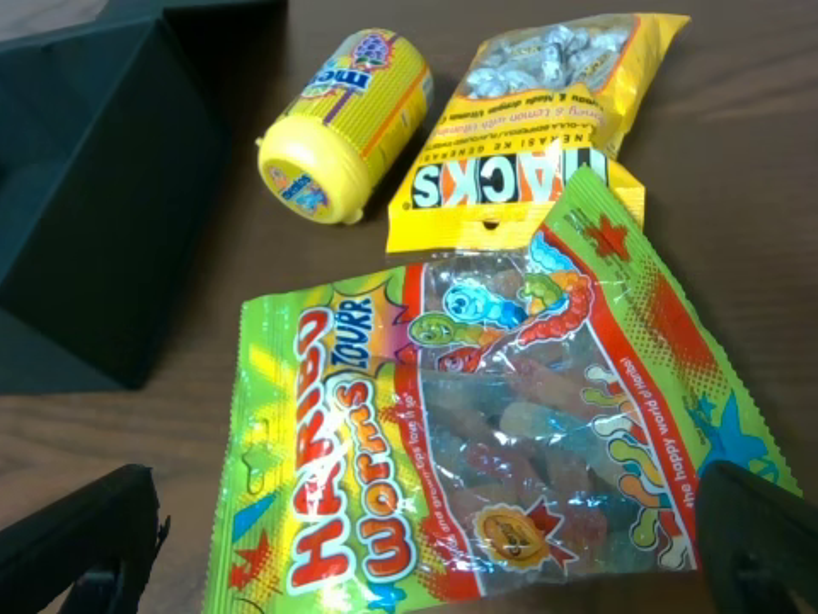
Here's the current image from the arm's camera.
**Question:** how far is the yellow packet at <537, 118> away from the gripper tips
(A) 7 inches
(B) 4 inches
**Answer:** (A)

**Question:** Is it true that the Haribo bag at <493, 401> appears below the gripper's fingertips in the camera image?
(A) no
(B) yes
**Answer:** (A)

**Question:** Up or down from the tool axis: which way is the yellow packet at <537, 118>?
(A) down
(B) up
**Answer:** (B)

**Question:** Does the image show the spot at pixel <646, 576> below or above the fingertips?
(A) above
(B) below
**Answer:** (B)

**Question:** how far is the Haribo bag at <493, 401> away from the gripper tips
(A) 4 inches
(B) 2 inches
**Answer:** (A)

